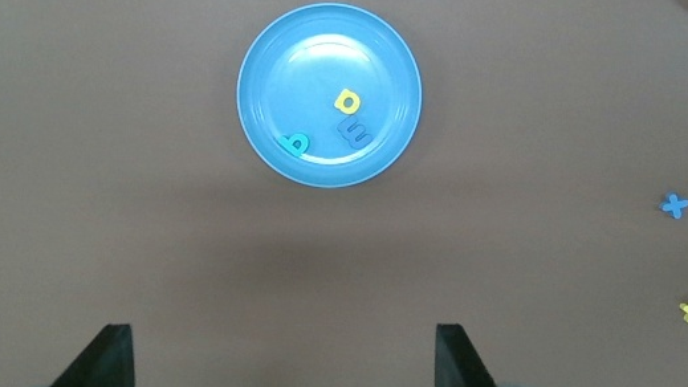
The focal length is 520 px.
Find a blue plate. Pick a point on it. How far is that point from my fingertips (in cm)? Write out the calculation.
Where the fingertips would meet: at (286, 335), depth ~ 16.4 cm
Blue plate: at (288, 70), depth ~ 56.4 cm
Forward = object depth - fingertip depth = 56.4 - 16.4 = 40.0 cm
Right of the fingertips ~ -2.2 cm
Down from the fingertips ~ -13.9 cm
Distance = sqrt(forward**2 + right**2 + down**2) = sqrt(40.0**2 + (-2.2)**2 + (-13.9)**2) = 42.4 cm
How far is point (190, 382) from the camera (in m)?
0.621
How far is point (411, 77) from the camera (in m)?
0.549
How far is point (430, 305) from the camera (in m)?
0.602
